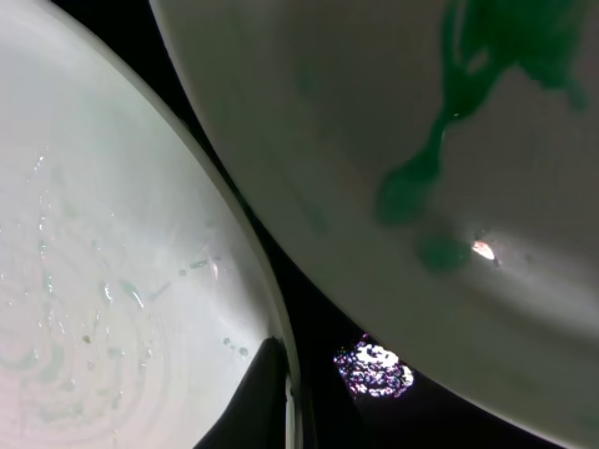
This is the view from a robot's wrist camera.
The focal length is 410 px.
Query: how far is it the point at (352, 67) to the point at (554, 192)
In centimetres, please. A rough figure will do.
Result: 4 cm
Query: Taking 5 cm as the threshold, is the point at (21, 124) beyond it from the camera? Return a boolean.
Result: true
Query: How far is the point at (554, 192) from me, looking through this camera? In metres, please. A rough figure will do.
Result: 0.07 m
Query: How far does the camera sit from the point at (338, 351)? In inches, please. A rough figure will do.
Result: 4 in
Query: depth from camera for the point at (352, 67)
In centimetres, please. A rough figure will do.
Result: 7 cm
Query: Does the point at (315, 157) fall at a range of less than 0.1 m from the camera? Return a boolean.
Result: true
